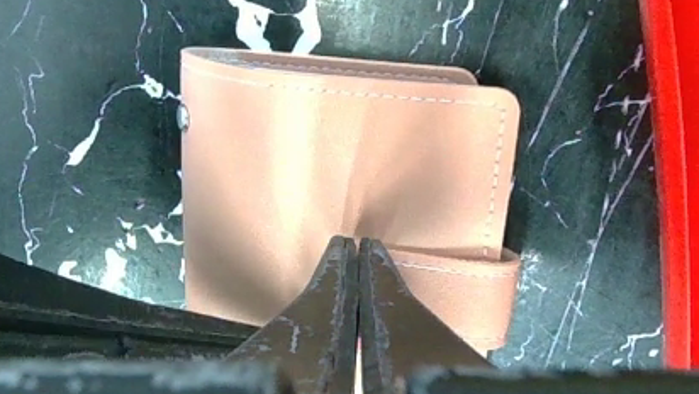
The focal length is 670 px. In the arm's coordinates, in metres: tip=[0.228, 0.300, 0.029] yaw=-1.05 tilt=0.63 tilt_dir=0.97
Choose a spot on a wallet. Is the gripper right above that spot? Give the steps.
Wallet: at (336, 157)
Where the gripper would land: (386, 223)
Error right in the image: about -0.007 m
Error up in the image: about 0.021 m
Image right, in the arm's axes = (cos(yaw), sin(yaw)) = (cos(-1.05), sin(-1.05)) = (0.498, -0.867)
Image up, in the arm's axes = (-sin(yaw), cos(yaw)) = (0.867, 0.498)
Move = error right * image right + error up * image up = -0.007 * (0.498, -0.867) + 0.021 * (0.867, 0.498) = (0.015, 0.017) m
Target = tip + move = (0.228, 0.300) + (0.015, 0.017) = (0.243, 0.317) m
Distance to move = sqrt(0.015^2 + 0.017^2) = 0.023 m
Lined up (within 0.02 m)? 0.023 >= 0.02, so no
